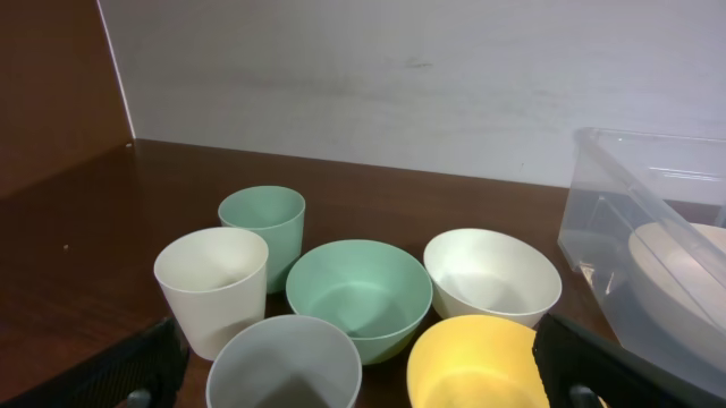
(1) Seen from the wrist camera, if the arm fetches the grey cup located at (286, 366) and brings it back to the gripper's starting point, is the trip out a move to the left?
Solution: yes
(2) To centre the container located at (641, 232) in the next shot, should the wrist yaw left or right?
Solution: right
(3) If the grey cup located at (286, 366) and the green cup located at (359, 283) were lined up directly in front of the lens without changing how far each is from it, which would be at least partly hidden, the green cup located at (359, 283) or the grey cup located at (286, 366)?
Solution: the green cup
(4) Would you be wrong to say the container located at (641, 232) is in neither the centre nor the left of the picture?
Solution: no
